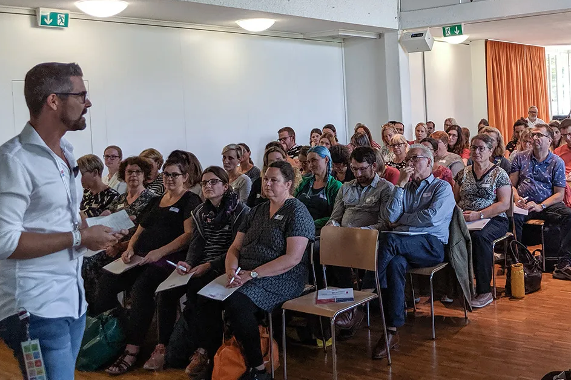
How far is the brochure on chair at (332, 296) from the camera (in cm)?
364.3
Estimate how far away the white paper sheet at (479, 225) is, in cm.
476.2
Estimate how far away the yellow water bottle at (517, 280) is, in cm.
499.6
